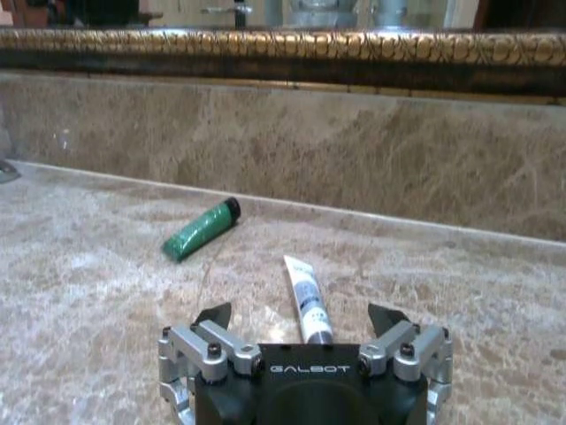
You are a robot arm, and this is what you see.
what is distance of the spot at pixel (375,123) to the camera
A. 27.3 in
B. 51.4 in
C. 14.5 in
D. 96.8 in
C.
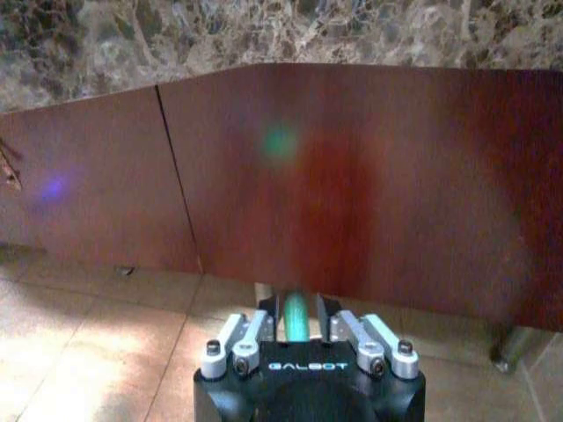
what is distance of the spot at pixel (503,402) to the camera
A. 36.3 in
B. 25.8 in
B.
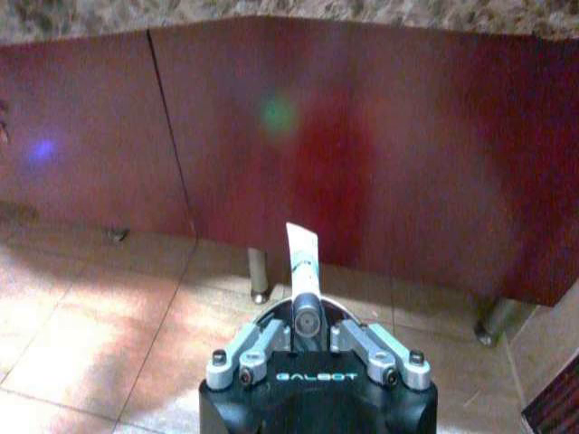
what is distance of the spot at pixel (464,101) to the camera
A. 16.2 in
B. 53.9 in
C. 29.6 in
A.
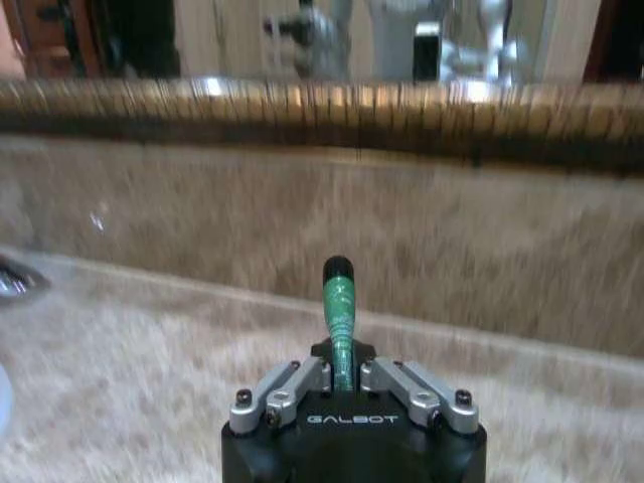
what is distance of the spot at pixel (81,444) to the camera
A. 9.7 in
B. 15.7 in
A.
